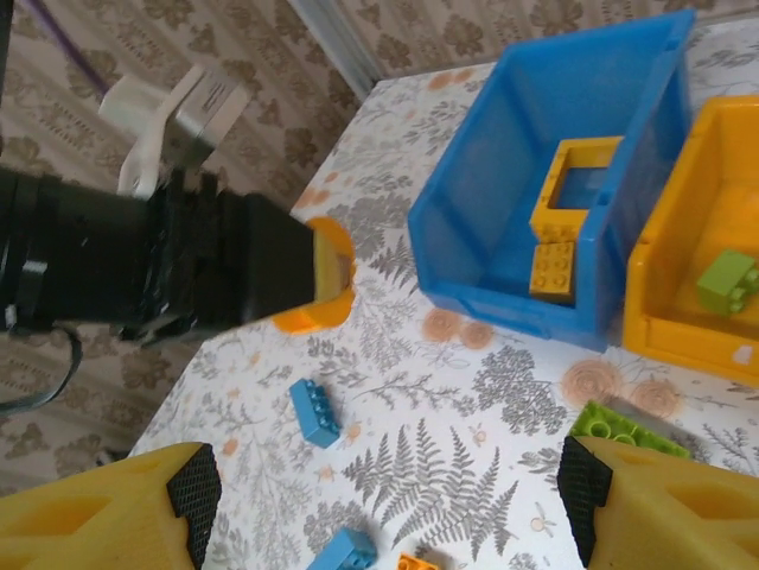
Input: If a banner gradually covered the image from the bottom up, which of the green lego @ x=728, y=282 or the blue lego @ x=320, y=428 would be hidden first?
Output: the blue lego
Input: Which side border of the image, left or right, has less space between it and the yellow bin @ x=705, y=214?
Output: right
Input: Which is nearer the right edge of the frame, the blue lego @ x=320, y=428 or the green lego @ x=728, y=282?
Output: the green lego
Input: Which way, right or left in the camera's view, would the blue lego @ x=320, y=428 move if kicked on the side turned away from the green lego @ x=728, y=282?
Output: right
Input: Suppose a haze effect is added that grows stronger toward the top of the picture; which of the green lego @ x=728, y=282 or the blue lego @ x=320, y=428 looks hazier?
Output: the green lego
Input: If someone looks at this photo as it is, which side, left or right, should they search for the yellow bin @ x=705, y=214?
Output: right
